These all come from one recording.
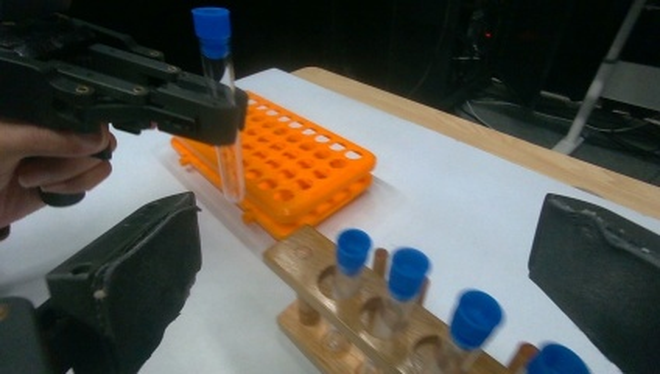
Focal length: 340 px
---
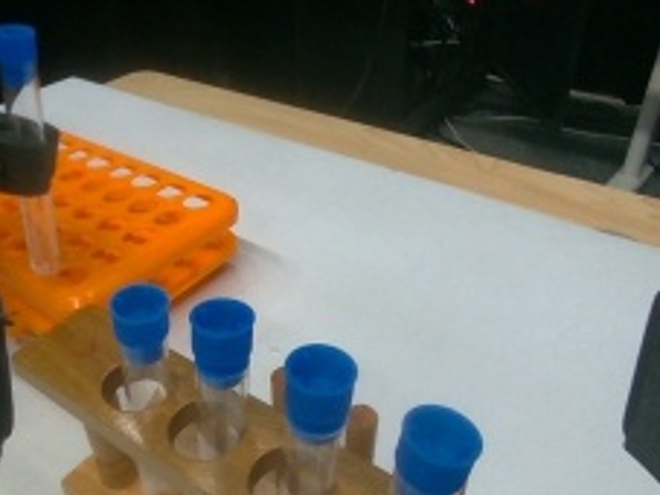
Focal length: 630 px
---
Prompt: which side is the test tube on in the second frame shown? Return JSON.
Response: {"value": "right"}

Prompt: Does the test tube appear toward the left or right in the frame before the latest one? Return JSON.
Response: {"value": "left"}

